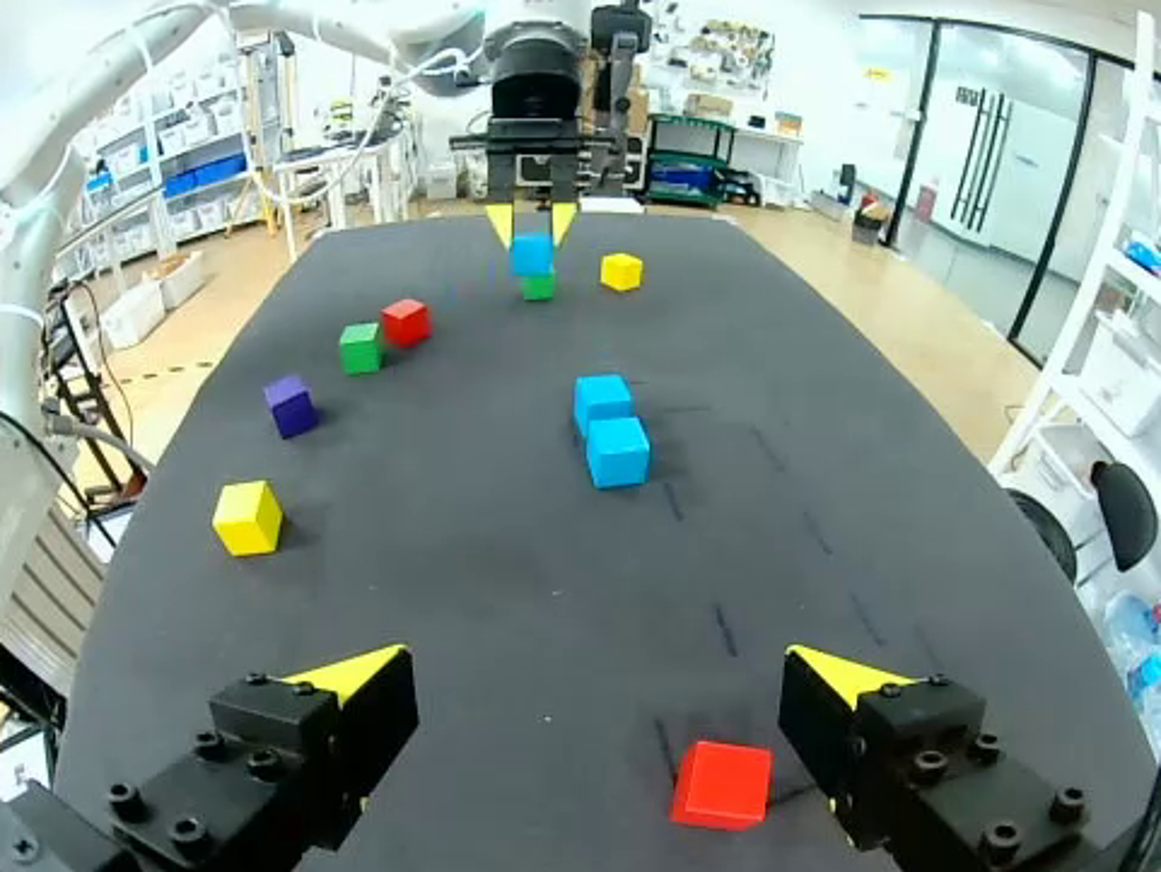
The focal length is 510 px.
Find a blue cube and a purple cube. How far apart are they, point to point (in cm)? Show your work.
Blue cube: pixel (619, 443), depth ≈ 29.3 cm
Purple cube: pixel (293, 409), depth ≈ 30.2 cm
Offset in the image plane ≈ 22.8 cm
Depth offset = 30.2 - 29.3 = 0.9 cm
Distance = √(offset in the image plane² + depth offset²) = √(22.8² + 0.9²) = 22.8 cm
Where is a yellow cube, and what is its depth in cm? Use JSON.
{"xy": [249, 515], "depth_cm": 22.1}
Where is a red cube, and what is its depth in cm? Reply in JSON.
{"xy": [722, 783], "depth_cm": 15.9}
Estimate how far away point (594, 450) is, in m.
0.29
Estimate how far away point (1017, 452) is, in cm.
124.5
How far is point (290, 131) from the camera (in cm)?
273.9
